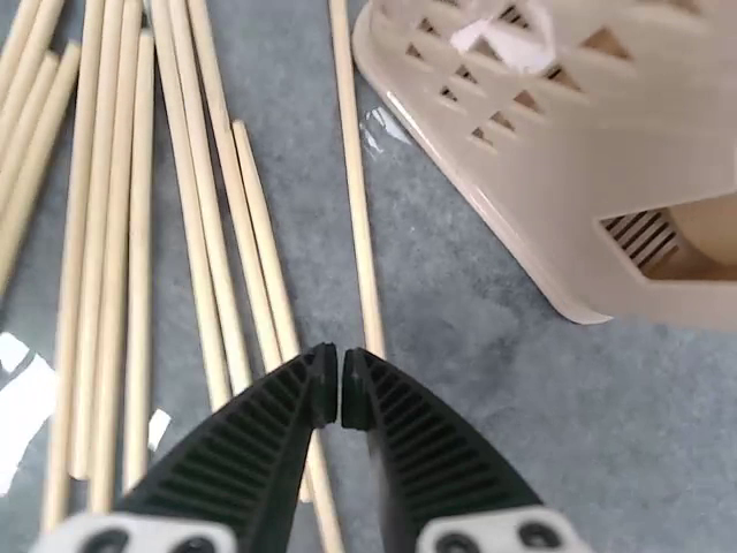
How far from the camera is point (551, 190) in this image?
0.474 feet

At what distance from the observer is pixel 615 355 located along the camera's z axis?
7.92 inches

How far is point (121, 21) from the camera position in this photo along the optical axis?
0.169m

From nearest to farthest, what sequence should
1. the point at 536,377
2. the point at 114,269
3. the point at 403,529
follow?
the point at 403,529 < the point at 114,269 < the point at 536,377

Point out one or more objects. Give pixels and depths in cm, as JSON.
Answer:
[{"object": "basket", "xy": [598, 173], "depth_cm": 12.2}]

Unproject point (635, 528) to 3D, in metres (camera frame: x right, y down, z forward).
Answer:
(0.099, 0.097, 0.202)

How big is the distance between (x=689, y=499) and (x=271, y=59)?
9.05 inches

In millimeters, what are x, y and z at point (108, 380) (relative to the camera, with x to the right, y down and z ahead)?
(-86, 33, 166)

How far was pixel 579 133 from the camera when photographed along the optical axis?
11.7 cm

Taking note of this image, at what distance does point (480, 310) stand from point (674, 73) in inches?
4.58

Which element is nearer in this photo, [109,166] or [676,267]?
[676,267]

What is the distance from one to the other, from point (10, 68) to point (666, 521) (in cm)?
28.2

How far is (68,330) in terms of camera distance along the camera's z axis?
165mm

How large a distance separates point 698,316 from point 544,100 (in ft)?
0.220

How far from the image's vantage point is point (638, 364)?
0.203 m

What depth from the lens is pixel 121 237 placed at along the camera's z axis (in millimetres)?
168

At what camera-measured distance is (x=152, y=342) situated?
0.567 ft

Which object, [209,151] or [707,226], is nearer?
[707,226]
